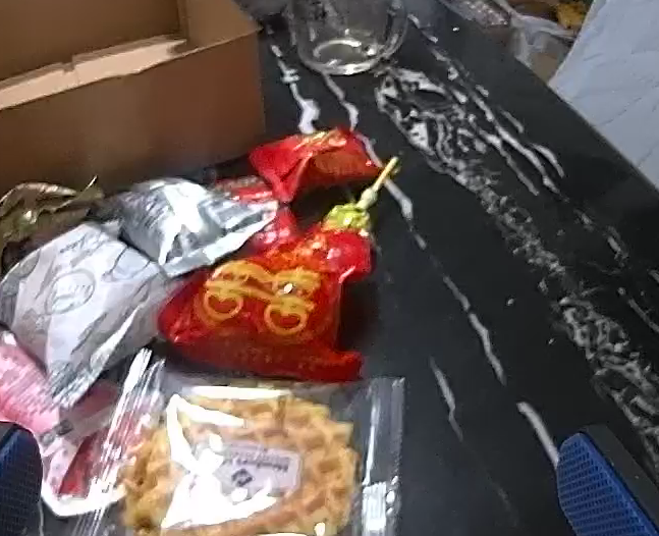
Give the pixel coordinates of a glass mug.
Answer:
[344,12]

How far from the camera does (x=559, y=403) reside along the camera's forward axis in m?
0.28

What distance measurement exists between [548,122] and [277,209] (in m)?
0.23

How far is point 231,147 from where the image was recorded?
41.2 cm

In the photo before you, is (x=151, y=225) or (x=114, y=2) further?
(x=114, y=2)

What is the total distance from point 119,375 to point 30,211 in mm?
104

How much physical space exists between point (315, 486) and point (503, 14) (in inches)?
78.00

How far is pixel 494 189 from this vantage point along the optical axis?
1.291ft

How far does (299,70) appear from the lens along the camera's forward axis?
1.670ft

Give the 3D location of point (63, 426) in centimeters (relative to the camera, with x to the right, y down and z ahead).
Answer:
(-11.9, 7.3, 26.0)

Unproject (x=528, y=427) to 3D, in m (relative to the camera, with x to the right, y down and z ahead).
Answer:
(0.091, 0.073, 0.271)

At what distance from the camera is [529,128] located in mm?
445

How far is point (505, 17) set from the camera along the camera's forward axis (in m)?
1.87

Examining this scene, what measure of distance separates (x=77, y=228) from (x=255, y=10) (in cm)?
34.3

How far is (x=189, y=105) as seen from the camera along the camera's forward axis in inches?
14.65

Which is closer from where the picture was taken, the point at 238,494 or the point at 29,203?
the point at 238,494

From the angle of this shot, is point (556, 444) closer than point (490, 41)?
Yes

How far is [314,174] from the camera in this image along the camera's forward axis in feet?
1.22
